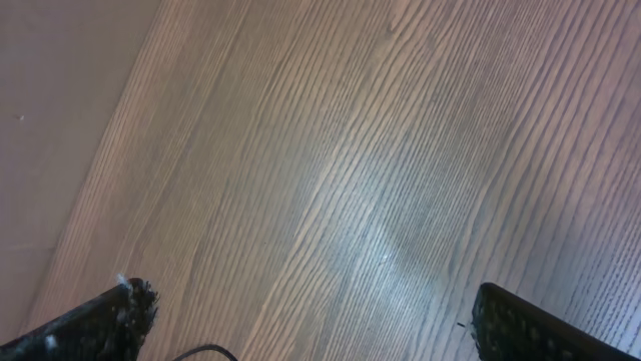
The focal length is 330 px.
Estimate the distance from the camera to the spot at (53, 345). [centimeters] A rough figure will do. Digits only.
Answer: 6
Can you estimate how far the spot at (419, 341) is from the spot at (215, 181) (centimeters)? A rough figure will do. Digits only.
Answer: 31
Depth of the spot at (215, 181) from the viewer (centimeters)? A rough figure will do. Digits only.
Answer: 44
Next: the spot at (419, 341) or the spot at (317, 163), which is closer to the camera?
Answer: spot at (419, 341)
What's the depth of the spot at (243, 113) in this frame (centimeters)? A rough figure will do. Digits only.
Answer: 44
Give me the range from the camera to the spot at (403, 184). [centimeters] A rough figure will do. Digits only.
Answer: 36
Give me the range from the camera to the spot at (29, 185). [centimeters] A rough figure will do. Digits only.
Answer: 47
